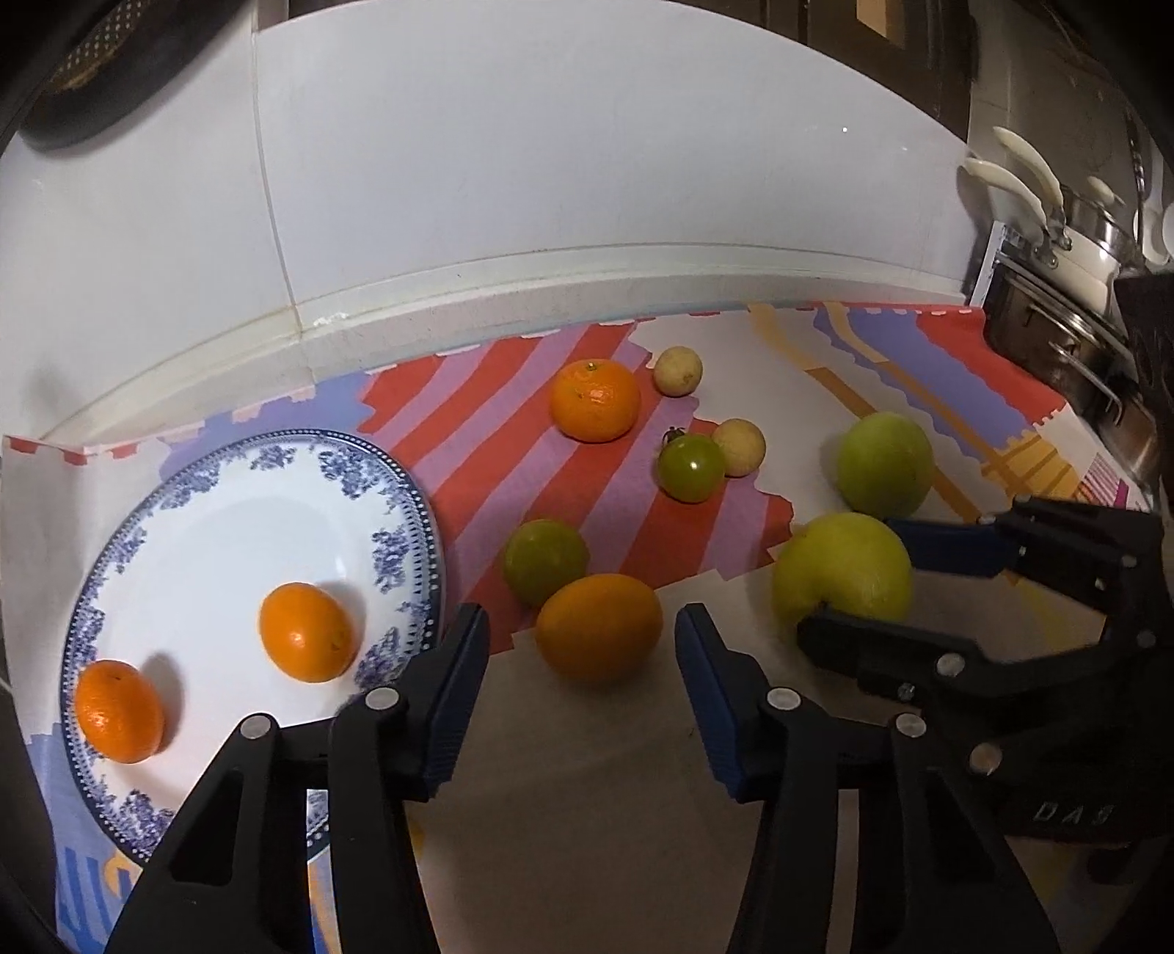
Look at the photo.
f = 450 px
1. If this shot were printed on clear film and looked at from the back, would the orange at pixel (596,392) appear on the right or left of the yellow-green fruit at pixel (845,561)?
Right.
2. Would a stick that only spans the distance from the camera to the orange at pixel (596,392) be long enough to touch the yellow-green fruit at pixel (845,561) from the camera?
Yes.
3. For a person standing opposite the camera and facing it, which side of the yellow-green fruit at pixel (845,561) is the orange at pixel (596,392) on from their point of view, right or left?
Right.
